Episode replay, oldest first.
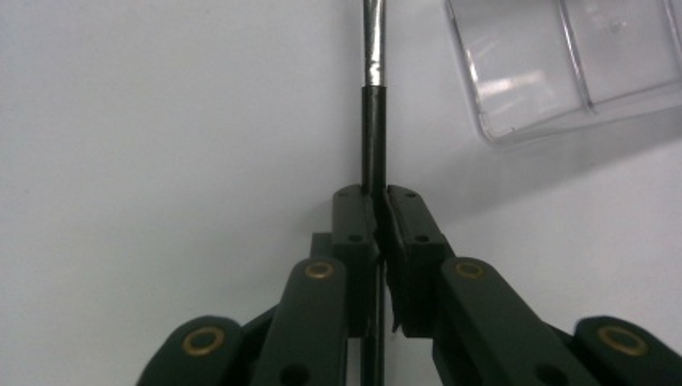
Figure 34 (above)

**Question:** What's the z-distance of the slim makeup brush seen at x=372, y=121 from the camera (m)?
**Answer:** 0.094 m

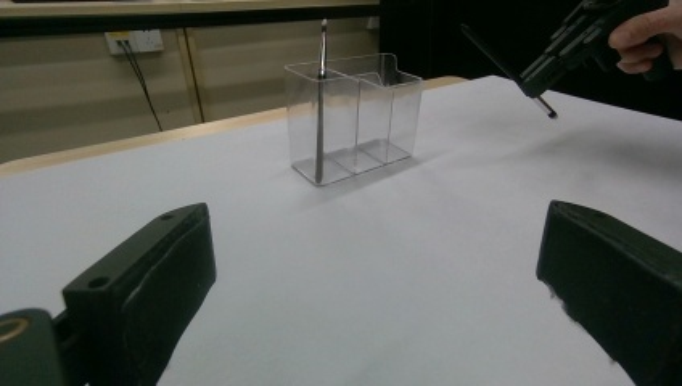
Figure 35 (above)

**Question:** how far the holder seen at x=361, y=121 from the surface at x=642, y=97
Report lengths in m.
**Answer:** 0.951 m

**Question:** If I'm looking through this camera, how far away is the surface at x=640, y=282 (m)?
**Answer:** 0.064 m

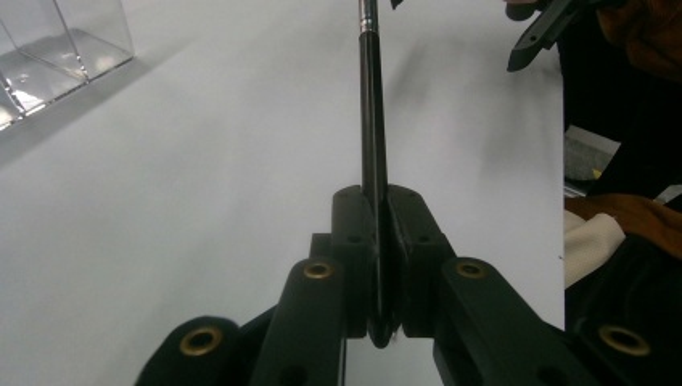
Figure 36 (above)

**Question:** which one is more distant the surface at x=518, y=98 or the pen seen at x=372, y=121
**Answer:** the surface at x=518, y=98

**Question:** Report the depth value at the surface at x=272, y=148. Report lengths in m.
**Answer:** 0.223 m

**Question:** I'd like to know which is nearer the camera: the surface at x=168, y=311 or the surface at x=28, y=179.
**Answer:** the surface at x=168, y=311

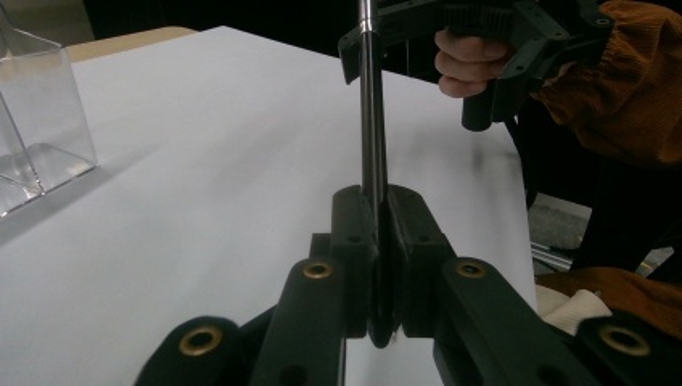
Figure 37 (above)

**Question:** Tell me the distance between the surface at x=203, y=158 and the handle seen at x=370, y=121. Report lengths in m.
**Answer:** 0.212 m

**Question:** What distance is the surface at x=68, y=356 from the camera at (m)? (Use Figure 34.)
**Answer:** 0.109 m

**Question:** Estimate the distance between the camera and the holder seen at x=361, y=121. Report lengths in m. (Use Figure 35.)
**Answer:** 0.319 m

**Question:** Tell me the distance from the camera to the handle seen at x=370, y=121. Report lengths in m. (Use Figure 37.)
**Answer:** 0.115 m

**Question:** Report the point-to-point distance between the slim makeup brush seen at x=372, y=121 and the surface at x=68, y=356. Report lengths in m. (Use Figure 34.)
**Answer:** 0.119 m

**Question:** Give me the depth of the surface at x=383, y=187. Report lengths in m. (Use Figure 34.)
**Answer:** 0.096 m

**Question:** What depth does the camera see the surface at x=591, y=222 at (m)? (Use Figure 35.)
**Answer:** 0.076 m

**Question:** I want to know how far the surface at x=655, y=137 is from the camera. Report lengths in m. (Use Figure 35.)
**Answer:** 0.452 m

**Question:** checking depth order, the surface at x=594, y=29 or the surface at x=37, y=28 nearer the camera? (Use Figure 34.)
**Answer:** the surface at x=37, y=28

